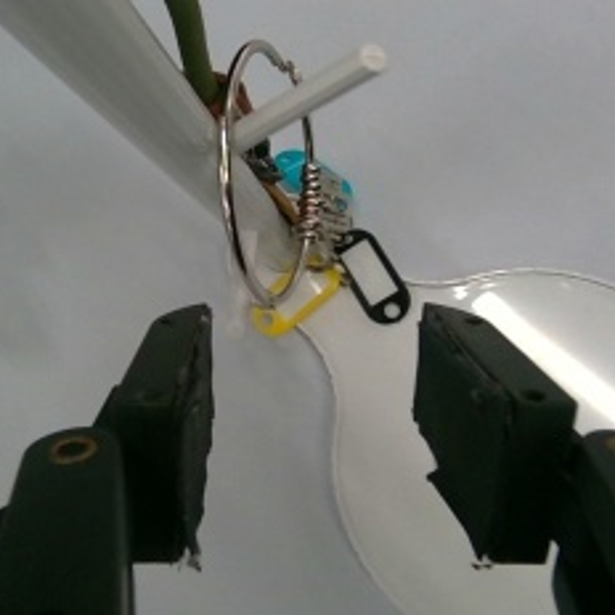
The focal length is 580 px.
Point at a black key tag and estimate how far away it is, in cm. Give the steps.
Position in the image: (377, 287)
Endpoints: (353, 289), (391, 265)
Span in pixels = sqrt((391 - 353)^2 + (289 - 265)^2) = 45 px
Actual span ≈ 2.2 cm
Depth = focal length * actual span / span in pixels = 580 * 2.2 / 45 = 28.4 cm
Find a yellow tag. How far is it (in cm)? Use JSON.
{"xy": [319, 284], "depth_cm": 27.9}
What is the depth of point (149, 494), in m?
0.07
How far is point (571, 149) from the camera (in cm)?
26.5
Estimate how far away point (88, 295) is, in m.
0.32
